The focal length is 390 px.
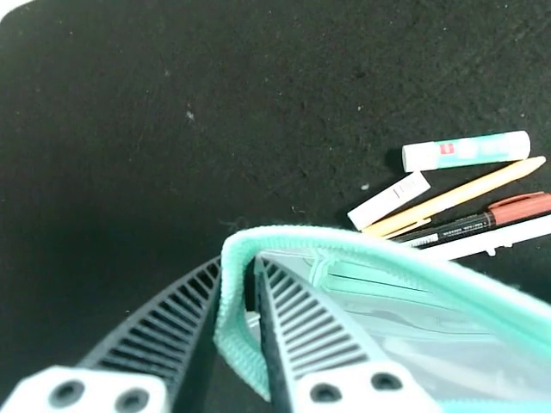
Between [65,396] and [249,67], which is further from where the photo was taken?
[249,67]

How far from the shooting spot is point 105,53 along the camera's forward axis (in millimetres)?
318

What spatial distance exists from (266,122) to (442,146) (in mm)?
125

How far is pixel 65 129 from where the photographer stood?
32.6cm

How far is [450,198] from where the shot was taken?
26.6 centimetres

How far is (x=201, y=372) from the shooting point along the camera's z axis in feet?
0.332

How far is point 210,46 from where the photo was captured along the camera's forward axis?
0.302m

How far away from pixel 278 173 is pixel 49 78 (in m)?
0.209

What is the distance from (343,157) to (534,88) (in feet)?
0.437

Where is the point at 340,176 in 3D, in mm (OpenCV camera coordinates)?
(54, -18, 287)

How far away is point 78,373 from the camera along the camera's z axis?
2.93 inches

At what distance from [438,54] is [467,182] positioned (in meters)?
0.091

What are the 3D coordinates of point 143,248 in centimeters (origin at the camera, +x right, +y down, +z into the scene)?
(-9.9, 3.7, 31.5)

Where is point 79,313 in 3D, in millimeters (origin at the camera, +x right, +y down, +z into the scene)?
(-154, 93, 326)

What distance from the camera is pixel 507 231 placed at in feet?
0.860

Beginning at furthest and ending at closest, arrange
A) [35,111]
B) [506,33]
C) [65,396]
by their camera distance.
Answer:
[35,111]
[506,33]
[65,396]

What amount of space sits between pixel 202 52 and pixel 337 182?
0.474 feet

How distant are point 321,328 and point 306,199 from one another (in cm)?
20.0

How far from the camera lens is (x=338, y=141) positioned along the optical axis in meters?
0.287

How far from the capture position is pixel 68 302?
0.327 m

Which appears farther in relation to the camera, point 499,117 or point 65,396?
point 499,117

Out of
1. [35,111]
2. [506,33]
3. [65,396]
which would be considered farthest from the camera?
[35,111]

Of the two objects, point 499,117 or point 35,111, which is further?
point 35,111
